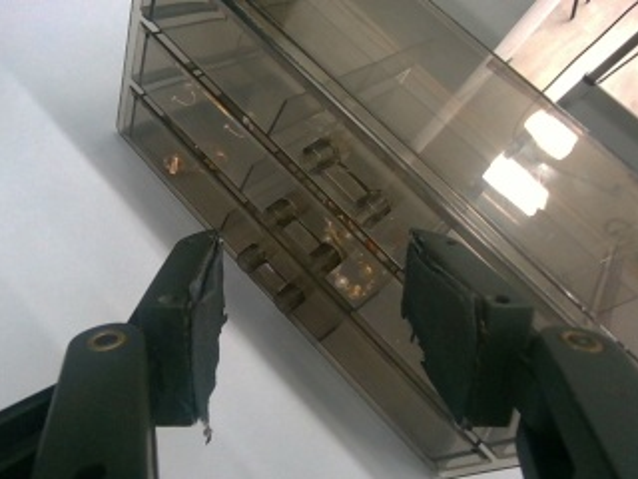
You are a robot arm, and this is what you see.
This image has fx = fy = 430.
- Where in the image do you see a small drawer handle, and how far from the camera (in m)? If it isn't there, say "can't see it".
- column 286, row 214, 0.174 meters
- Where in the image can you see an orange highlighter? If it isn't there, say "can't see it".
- can't see it
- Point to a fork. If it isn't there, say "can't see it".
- can't see it
